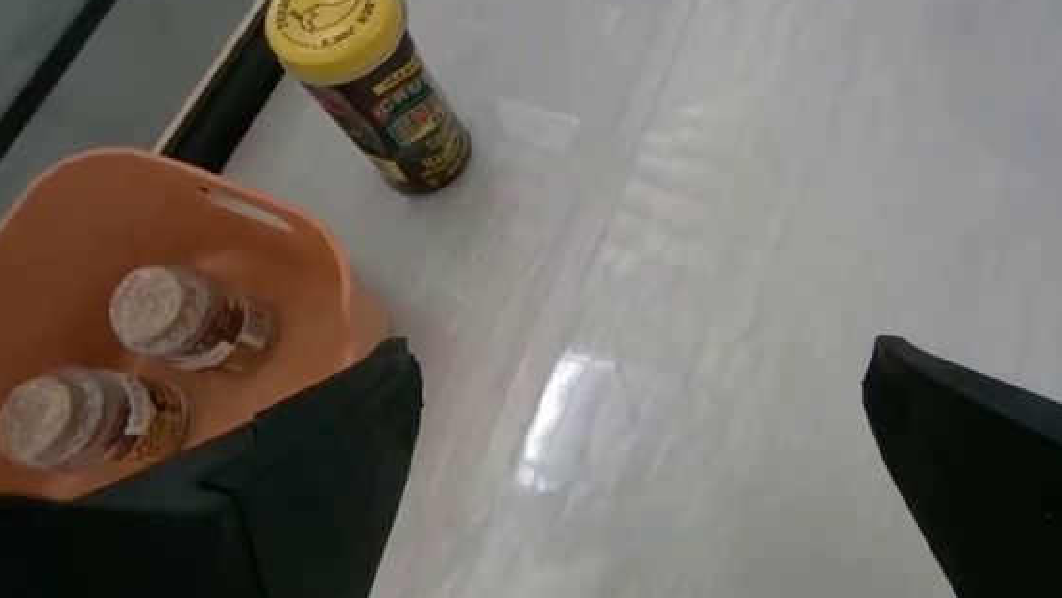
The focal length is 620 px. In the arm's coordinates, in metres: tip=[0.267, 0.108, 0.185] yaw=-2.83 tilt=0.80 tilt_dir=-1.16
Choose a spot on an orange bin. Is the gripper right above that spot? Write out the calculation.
Orange bin: at (81, 277)
Spot straight below the gripper: (655, 484)
Error right in the picture ~ -0.241 m
Error up in the picture ~ 0.080 m
Picture right, in the arm's axes = (cos(yaw), sin(yaw)) = (cos(-2.83), sin(-2.83)) = (-0.952, -0.307)
Picture up, in the arm's axes = (-sin(yaw), cos(yaw)) = (0.307, -0.952)
Move = error right * picture right + error up * picture up = -0.241 * (-0.952, -0.307) + 0.080 * (0.307, -0.952) = (0.254, -0.002) m
Target = tip + move = (0.267, 0.108) + (0.254, -0.002) = (0.521, 0.106) m
Length of the move = sqrt(0.254**2 + (-0.002)**2) = 0.254 m
Lined up (within 0.02 m)? 0.254 >= 0.02, so no
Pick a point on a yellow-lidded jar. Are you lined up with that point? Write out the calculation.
Yellow-lidded jar: at (365, 75)
Spot straight below the gripper: (655, 484)
Error right in the picture ~ -0.098 m
Error up in the picture ~ 0.132 m
Picture right, in the arm's axes = (cos(yaw), sin(yaw)) = (cos(-2.83), sin(-2.83)) = (-0.952, -0.307)
Picture up, in the arm's axes = (-sin(yaw), cos(yaw)) = (0.307, -0.952)
Move = error right * picture right + error up * picture up = -0.098 * (-0.952, -0.307) + 0.132 * (0.307, -0.952) = (0.134, -0.096) m
Target = tip + move = (0.267, 0.108) + (0.134, -0.096) = (0.401, 0.012) m
Length of the move = sqrt(0.134**2 + (-0.096)**2) = 0.165 m
Lined up (within 0.02 m)? 0.165 >= 0.02, so no
